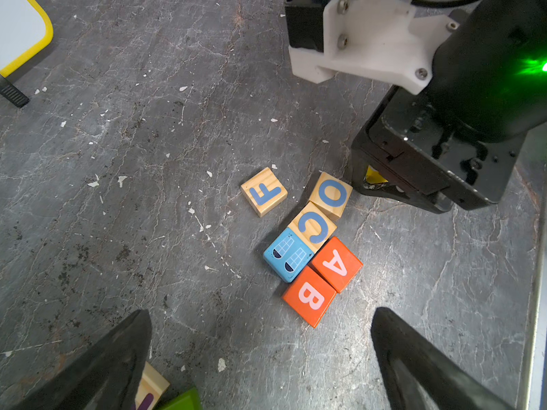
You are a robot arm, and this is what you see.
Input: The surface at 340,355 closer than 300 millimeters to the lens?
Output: Yes
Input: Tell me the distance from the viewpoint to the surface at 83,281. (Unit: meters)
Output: Maybe 0.176 meters.
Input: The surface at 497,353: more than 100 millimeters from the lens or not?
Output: Yes
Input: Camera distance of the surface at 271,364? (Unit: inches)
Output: Maybe 6.8 inches.
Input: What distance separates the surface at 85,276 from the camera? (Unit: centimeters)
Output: It's roughly 17.7 centimeters from the lens.
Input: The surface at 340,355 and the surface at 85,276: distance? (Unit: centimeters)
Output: About 20.6 centimeters.
